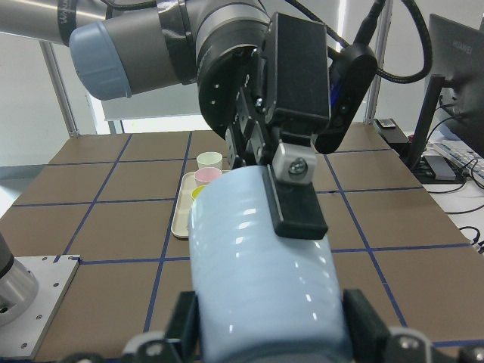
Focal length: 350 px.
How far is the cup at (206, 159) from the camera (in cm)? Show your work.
Real span ≈ 7.7 cm
Edges: (196, 159), (221, 161)
Span in pixels = sqrt((221 - 196)^2 + (161 - 159)^2) = 25 px
Depth = focal length * real span / span in pixels = 350 * 7.7 / 25 = 107.8 cm
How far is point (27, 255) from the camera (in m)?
0.842
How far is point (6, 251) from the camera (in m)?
0.661
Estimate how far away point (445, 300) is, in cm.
69.1
